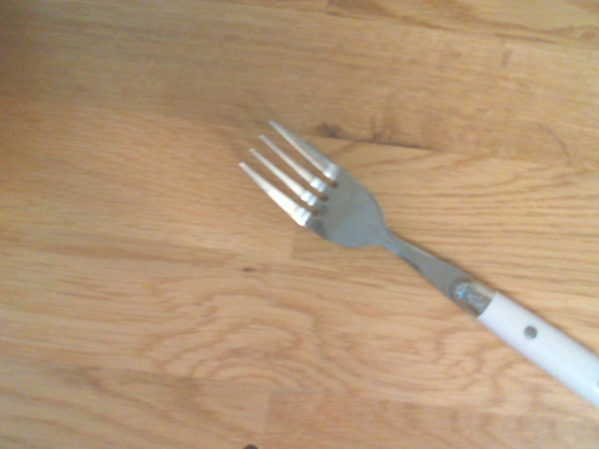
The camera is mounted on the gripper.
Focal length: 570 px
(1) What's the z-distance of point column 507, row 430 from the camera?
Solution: Point column 507, row 430 sits about 22.2 cm away.
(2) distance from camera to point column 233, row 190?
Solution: Roughly 22.3 cm.
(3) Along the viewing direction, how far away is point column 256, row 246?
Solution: I'd say 22.2 cm.
